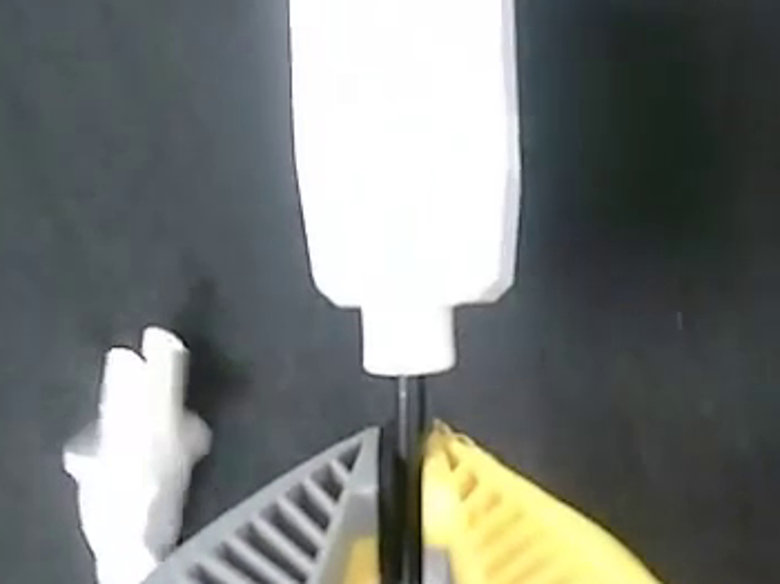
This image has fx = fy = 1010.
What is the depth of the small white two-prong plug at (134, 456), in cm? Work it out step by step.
Actual size: about 3.7 cm
Edge pixels: (96, 566), (176, 336)
Apparent size = sqrt((176 - 96)^2 + (566 - 336)^2) = 244 px
Depth = focal length * actual size / apparent size = 1010 * 3.7 / 244 = 15.3 cm
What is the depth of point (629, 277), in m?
0.15
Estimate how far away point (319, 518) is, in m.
0.11
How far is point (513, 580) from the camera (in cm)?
10.2
